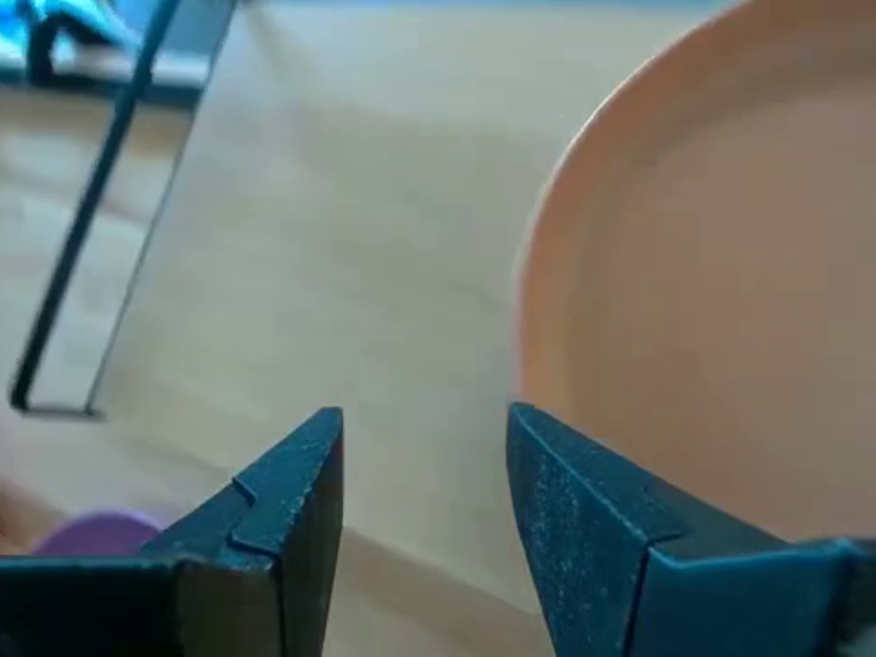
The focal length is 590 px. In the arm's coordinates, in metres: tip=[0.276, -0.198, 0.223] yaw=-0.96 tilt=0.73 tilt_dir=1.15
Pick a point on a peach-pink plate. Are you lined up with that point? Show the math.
Peach-pink plate: pixel (730, 281)
Going straight down, the gripper lands at: (519, 449)
Gap right in the image ≈ 0.064 m
Gap up in the image ≈ 0.046 m
Image right, in the arm's axes = (cos(yaw), sin(yaw)) = (cos(-0.96), sin(-0.96)) = (0.574, -0.819)
Image up, in the arm's axes = (-sin(yaw), cos(yaw)) = (0.819, 0.574)
Move = gap right × image right + gap up × image up = 0.064 × (0.574, -0.819) + 0.046 × (0.819, 0.574) = (0.074, -0.026) m
New position = tip + move = (0.276, -0.198) + (0.074, -0.026) = (0.350, -0.224) m
Distance to move = √(0.074² + (-0.026)²) = 0.078 m
Lined up (within 0.02 m)? 0.078 ≥ 0.02, so no
